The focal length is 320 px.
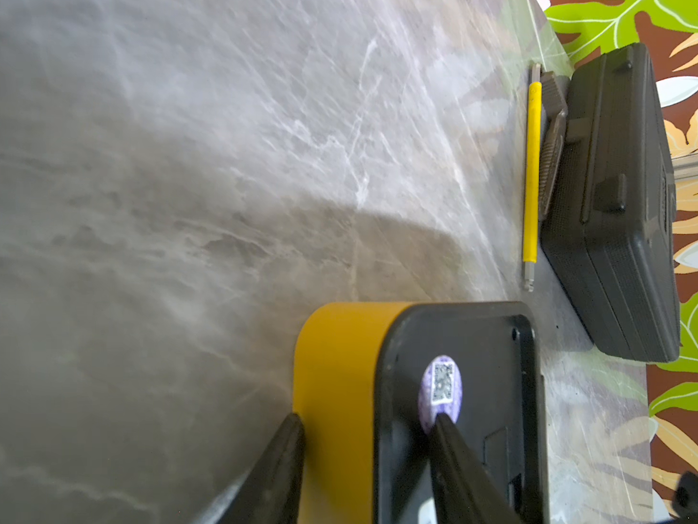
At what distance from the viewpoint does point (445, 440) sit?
0.082m

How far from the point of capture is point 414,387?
0.089 meters

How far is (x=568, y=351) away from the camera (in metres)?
0.279

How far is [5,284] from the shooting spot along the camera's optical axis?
0.228ft

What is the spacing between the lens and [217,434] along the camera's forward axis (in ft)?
0.306

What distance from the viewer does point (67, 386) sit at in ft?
0.244

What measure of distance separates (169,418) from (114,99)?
77 mm

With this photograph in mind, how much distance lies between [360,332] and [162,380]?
52 millimetres

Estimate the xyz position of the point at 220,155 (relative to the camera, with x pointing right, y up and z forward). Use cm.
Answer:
(-3.8, 3.0, 9.7)

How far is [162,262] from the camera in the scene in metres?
0.087

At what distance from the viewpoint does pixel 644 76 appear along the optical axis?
0.878 feet

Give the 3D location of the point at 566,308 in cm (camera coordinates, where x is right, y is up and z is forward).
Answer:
(19.9, -3.9, 28.3)

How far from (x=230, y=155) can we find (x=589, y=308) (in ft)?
1.026

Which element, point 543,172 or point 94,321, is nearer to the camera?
point 94,321

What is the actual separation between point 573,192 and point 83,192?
0.292 meters

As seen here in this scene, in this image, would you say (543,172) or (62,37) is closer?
(62,37)

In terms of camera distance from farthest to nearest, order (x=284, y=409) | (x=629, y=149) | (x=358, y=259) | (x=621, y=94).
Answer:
(x=621, y=94), (x=629, y=149), (x=358, y=259), (x=284, y=409)

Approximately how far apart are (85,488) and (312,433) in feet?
0.169

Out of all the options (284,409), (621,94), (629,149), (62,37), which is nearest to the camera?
(62,37)

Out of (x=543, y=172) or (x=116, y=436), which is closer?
(x=116, y=436)

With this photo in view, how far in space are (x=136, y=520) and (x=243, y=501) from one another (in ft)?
0.118

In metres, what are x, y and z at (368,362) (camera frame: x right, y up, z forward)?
(0.005, -0.023, 0.081)

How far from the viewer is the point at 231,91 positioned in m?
0.100
